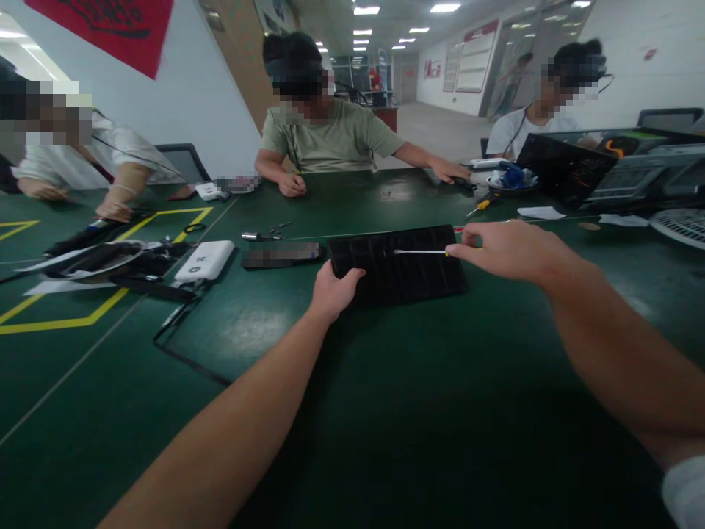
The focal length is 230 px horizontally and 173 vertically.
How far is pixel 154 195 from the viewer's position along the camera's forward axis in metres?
1.07

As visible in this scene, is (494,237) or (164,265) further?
(164,265)

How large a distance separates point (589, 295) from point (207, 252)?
0.66 metres

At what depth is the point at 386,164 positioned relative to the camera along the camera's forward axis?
3.541 ft

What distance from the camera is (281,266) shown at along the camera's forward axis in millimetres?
537

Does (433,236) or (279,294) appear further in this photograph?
(279,294)

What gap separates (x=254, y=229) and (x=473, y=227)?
0.60 m

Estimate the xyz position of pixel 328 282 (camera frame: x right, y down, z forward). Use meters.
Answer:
(-0.035, 0.038, 0.366)

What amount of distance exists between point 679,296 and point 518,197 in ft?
1.72

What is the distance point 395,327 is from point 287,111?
1309mm

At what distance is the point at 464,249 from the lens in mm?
271

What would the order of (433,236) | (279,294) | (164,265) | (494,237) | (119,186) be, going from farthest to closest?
(119,186) > (164,265) > (279,294) > (433,236) > (494,237)

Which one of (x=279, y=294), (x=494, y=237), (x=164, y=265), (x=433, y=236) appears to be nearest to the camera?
(x=494, y=237)

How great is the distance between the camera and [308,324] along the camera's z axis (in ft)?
1.05

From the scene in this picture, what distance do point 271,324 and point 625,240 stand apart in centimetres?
84.3

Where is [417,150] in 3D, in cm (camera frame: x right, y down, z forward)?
(26.6, -61.2, 89.0)

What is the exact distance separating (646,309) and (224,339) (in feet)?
2.35

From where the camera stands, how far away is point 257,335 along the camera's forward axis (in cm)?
39.2

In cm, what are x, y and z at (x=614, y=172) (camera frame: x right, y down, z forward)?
(69.7, -32.6, 51.0)

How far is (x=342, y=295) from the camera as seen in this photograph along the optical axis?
13.79 inches

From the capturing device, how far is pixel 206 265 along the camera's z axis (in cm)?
52.8

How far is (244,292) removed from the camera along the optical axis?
1.605 feet
